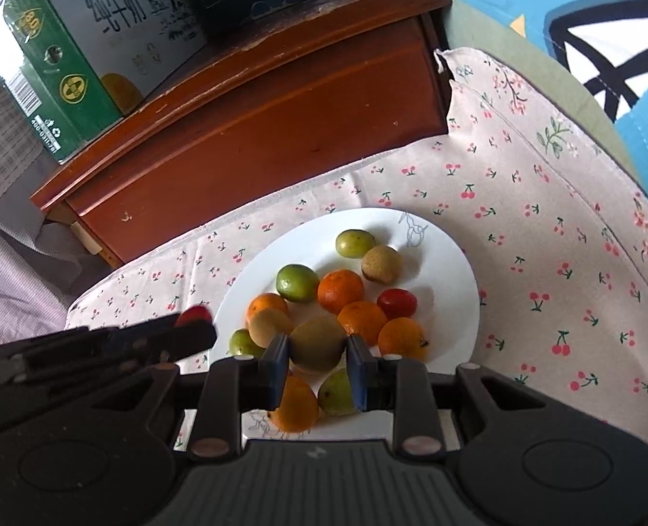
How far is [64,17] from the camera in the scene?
0.199 m

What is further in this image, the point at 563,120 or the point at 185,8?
the point at 185,8

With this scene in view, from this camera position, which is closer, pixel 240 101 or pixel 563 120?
pixel 563 120

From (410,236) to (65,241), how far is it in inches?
22.76

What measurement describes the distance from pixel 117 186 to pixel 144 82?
0.391 feet

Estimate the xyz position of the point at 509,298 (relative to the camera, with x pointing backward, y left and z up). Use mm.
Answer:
(-219, -126, -24)

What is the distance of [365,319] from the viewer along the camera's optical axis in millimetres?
219

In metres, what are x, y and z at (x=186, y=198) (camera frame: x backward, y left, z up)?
(-0.371, 0.152, 0.071)

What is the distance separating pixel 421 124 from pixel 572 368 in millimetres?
275

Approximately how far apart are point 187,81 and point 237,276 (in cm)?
18.8

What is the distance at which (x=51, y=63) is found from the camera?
22.2 cm

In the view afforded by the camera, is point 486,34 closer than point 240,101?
Yes

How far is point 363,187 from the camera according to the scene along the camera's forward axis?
0.345 metres

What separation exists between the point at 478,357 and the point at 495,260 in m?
0.078

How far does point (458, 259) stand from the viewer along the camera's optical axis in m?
0.237

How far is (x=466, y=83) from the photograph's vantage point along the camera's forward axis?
0.274 meters

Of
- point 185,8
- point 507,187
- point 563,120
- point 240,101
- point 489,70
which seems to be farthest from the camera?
point 185,8

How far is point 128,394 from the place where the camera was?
0.235ft

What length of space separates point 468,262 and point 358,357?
15.3 centimetres

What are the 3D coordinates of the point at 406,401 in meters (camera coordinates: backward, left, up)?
(-0.074, -0.018, -0.031)

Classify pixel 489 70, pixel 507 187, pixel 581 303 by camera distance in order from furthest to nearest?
1. pixel 507 187
2. pixel 489 70
3. pixel 581 303

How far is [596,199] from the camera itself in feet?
0.539

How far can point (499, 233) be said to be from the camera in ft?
0.834
